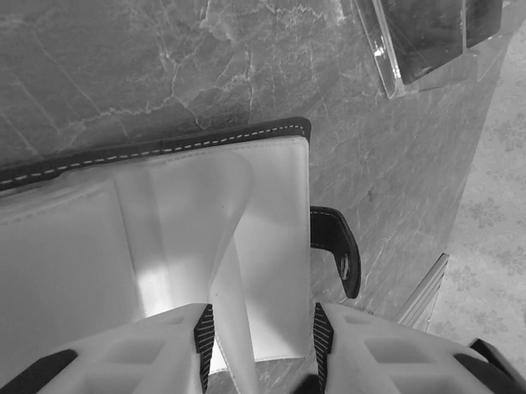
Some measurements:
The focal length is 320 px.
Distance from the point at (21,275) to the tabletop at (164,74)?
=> The distance is about 6.5 cm.
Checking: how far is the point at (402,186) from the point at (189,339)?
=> Somewhere around 26.1 cm.
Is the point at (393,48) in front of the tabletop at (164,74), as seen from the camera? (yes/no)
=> No
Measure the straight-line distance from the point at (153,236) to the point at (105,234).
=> approx 1.5 cm
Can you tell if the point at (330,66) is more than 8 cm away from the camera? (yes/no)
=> Yes
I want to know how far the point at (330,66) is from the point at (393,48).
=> Looks like 4.8 cm.
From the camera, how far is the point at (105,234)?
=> 8.9 cm, roughly.
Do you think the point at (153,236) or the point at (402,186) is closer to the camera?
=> The point at (153,236), I think.
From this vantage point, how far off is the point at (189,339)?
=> About 6.8 cm.
